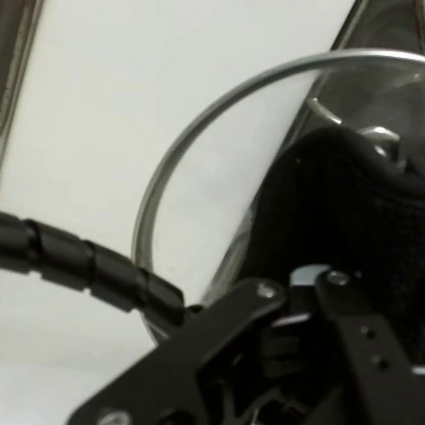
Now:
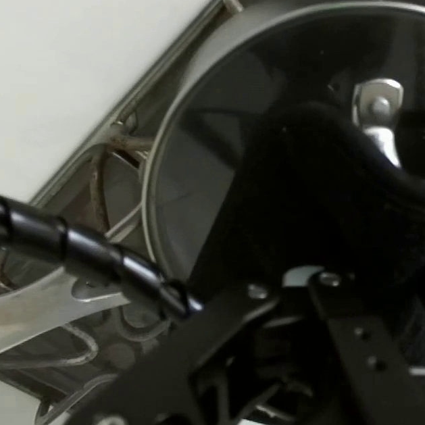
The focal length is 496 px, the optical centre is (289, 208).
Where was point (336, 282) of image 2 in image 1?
on the gripper
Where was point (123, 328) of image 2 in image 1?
hidden
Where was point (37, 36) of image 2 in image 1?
[185, 182]
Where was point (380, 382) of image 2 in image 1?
on the gripper
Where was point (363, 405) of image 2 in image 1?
on the gripper
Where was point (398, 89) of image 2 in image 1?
out of view
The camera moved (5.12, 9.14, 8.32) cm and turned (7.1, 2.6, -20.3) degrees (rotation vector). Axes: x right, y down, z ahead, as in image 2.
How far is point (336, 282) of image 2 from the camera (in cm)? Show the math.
Same point in image 1: it moves with the camera, so can't triangulate
Estimated depth ~ 12.7 cm
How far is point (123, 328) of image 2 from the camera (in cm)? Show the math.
Same point in image 1: hidden, so can't triangulate
Estimated depth ~ 33.7 cm
